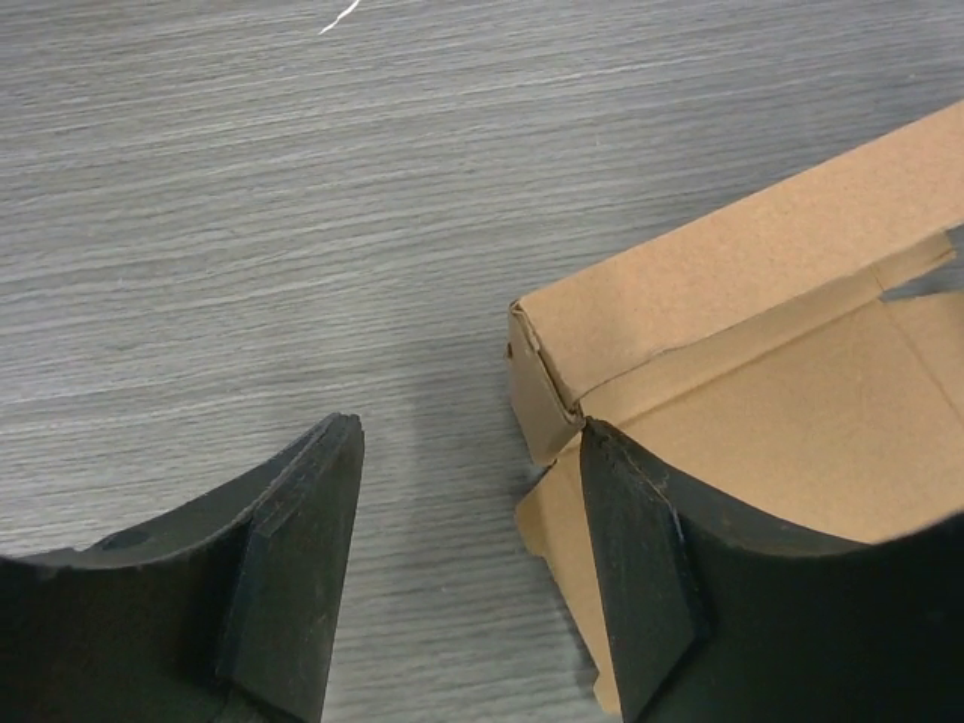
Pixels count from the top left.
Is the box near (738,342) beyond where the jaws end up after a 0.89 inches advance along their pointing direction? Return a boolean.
true

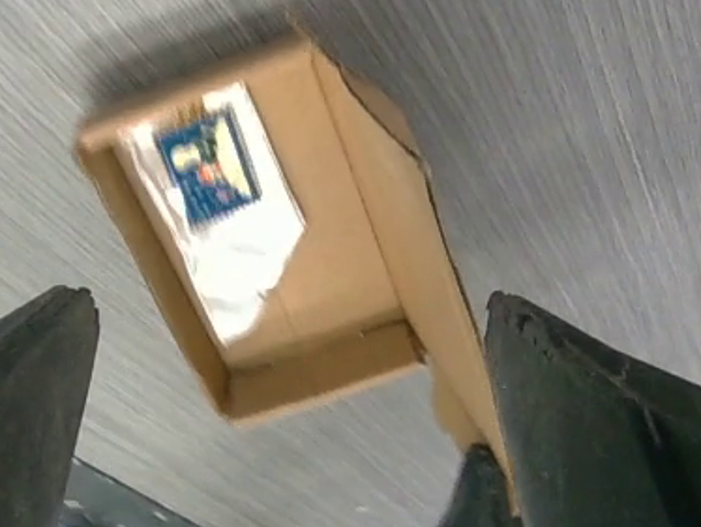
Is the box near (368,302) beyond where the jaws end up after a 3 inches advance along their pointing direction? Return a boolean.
true

